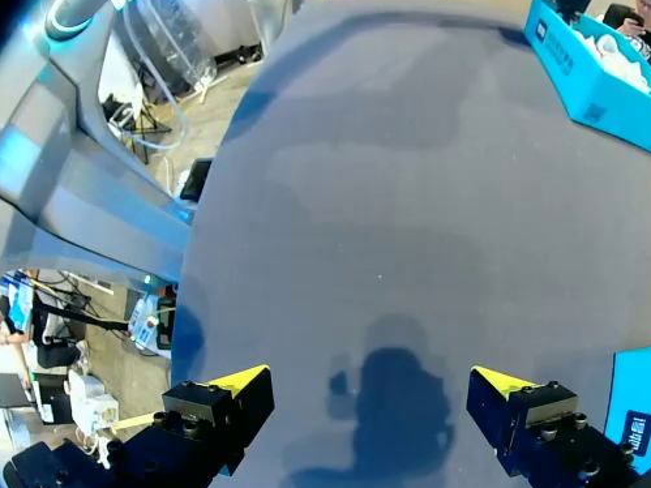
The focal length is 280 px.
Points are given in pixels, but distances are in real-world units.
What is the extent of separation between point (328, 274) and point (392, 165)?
17.2cm

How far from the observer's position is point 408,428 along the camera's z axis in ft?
0.805

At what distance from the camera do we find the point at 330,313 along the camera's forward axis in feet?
1.029

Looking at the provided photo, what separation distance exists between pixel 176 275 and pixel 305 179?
602mm

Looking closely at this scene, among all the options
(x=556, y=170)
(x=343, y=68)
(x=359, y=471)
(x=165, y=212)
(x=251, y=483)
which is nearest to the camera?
(x=359, y=471)

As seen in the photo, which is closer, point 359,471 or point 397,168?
point 359,471

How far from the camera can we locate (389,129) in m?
0.381

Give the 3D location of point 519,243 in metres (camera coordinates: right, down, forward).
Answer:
(0.239, -0.006, 0.279)

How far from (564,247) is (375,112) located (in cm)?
34.5

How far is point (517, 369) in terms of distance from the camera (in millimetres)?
232

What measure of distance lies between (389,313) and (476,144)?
0.275m

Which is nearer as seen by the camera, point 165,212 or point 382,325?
point 382,325

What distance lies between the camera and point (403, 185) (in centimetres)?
34.4

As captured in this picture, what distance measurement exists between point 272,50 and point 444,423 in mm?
816

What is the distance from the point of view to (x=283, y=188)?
1.281 ft

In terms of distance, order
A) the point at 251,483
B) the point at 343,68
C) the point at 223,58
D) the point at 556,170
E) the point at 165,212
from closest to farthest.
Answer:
1. the point at 251,483
2. the point at 556,170
3. the point at 343,68
4. the point at 165,212
5. the point at 223,58

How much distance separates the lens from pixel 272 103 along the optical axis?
471 millimetres

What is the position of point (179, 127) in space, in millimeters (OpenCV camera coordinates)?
(-1234, -972, 1895)

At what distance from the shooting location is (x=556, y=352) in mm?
222

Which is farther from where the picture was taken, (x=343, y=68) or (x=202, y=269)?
(x=343, y=68)

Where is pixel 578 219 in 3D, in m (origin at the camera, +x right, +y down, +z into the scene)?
(0.348, -0.046, 0.262)

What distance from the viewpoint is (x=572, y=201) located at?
273 millimetres

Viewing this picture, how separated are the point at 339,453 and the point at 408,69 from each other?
2.019 feet
